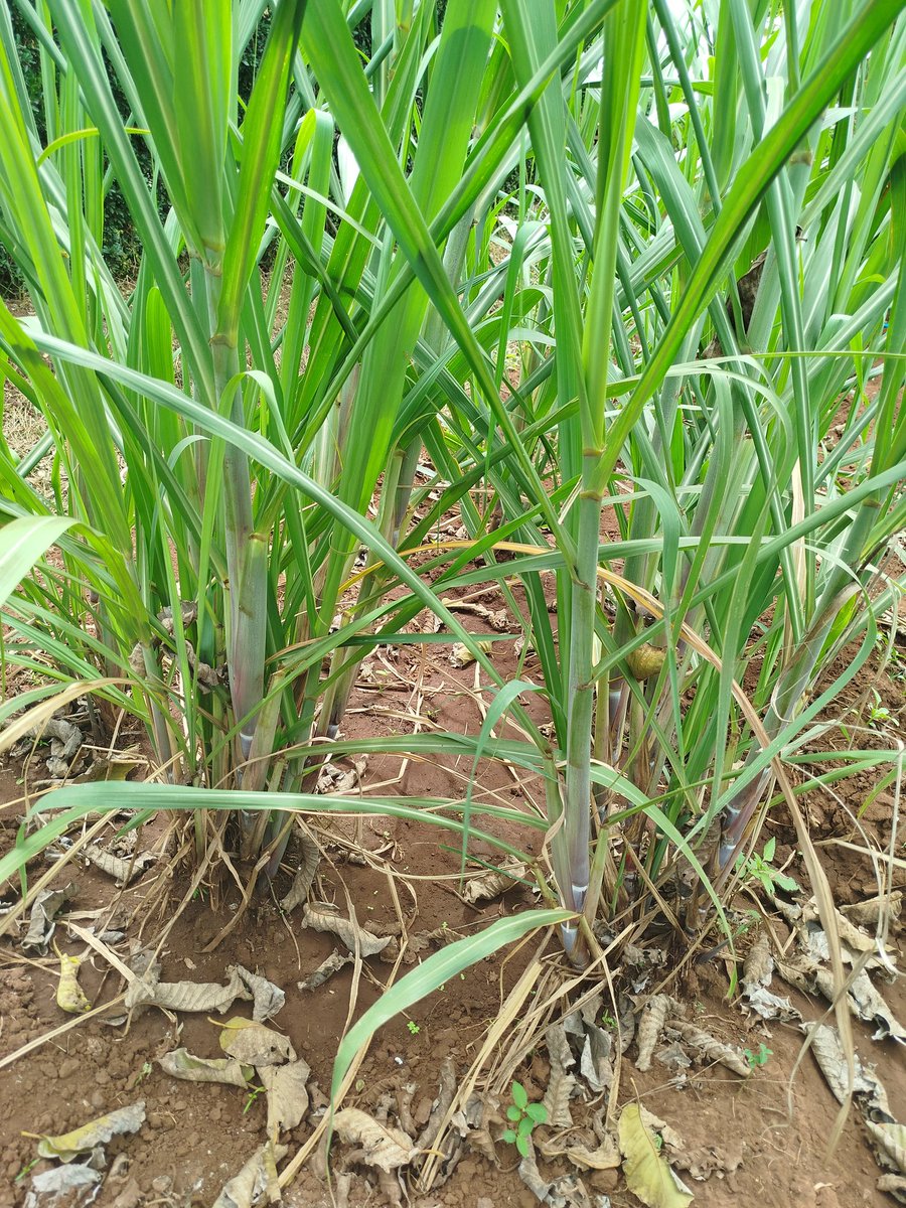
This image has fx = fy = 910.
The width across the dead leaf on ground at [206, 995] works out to 0.032 meters.
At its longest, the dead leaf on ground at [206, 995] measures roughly 0.170 meters.
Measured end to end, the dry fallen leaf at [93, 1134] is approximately 0.104 meters.
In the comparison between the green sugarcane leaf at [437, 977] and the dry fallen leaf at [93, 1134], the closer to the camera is the green sugarcane leaf.
